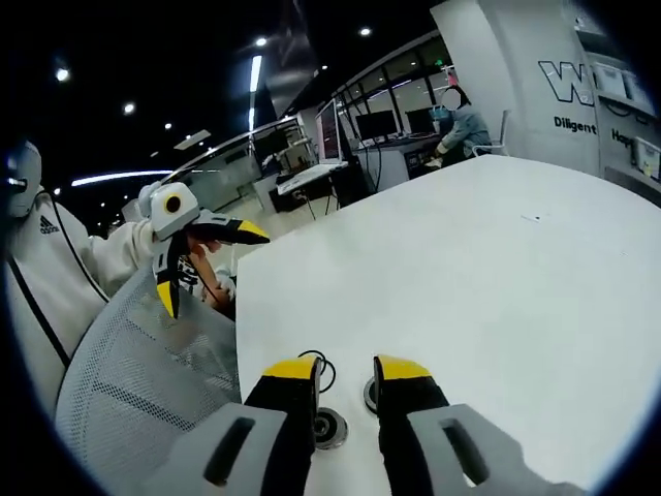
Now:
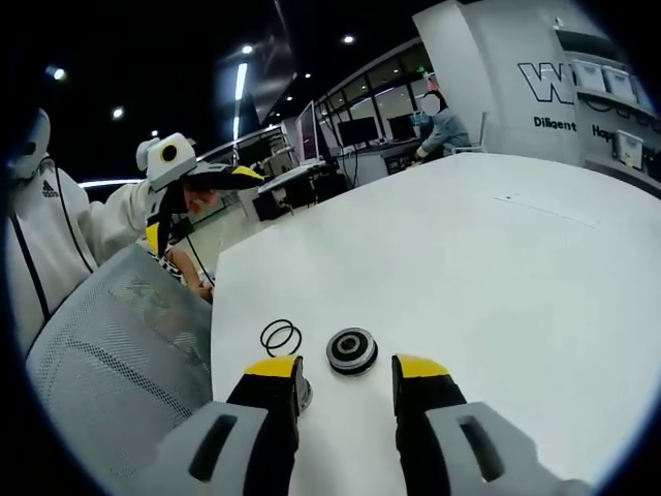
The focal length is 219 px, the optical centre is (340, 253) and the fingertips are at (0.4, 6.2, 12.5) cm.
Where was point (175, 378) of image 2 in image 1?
[202, 405]
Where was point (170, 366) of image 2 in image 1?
[198, 395]
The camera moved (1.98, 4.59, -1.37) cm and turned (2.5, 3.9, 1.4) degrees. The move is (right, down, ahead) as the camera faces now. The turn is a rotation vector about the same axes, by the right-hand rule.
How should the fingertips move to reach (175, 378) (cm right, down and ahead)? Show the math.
Match in image 1: (202, 405)
Lens distortion: too large to triangulate
Estimated depth: about 16.8 cm
Right of the camera: about -19.2 cm
Down from the camera: about 14.6 cm
From the fingertips = (right, down, depth) - fingertips = (-19.2, 14.6, 16.8) - (0.4, 6.2, 12.5) = (-19.6, 8.4, 4.3) cm
Is that point where the fingertips would close? no
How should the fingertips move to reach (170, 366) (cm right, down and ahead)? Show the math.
Match in image 1: (198, 395)
Lens distortion: too large to triangulate
Estimated depth: about 17.7 cm
Right of the camera: about -20.3 cm
Down from the camera: about 13.5 cm
From the fingertips = (right, down, depth) - fingertips = (-20.3, 13.5, 17.7) - (0.4, 6.2, 12.5) = (-20.7, 7.3, 5.2) cm
Is that point where the fingertips would close? no
